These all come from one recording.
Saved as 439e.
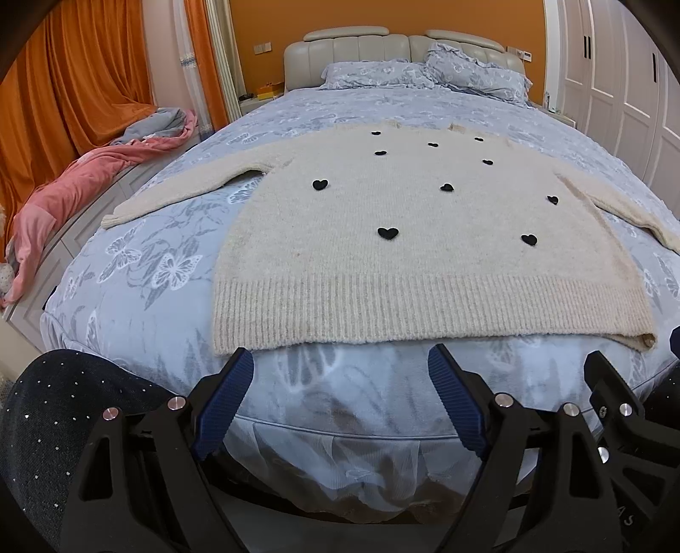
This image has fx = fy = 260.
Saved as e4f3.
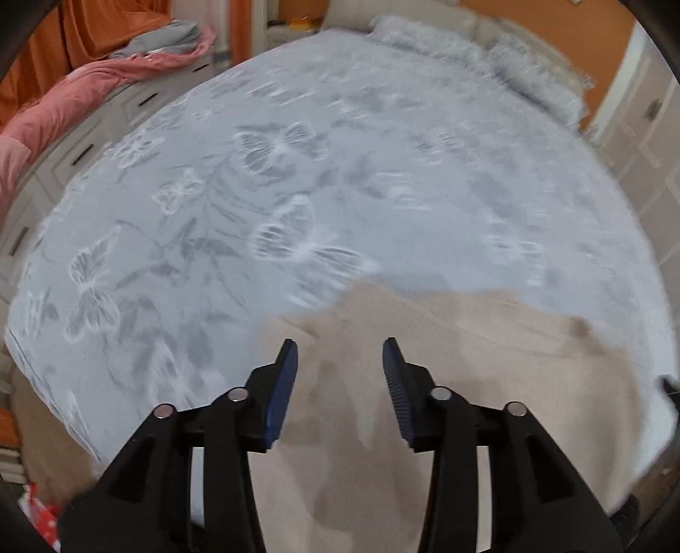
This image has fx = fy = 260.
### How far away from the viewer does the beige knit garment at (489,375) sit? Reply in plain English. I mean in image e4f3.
203 mm from the camera.

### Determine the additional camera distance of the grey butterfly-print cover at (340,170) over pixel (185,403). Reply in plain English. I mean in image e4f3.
My estimate is 145 mm.

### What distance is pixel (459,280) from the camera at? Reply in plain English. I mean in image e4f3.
Maybe 249 mm.

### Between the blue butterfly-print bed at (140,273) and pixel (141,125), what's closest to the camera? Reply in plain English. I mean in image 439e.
The blue butterfly-print bed at (140,273) is closer.

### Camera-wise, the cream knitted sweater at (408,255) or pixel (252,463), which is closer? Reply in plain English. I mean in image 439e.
Pixel (252,463), I think.

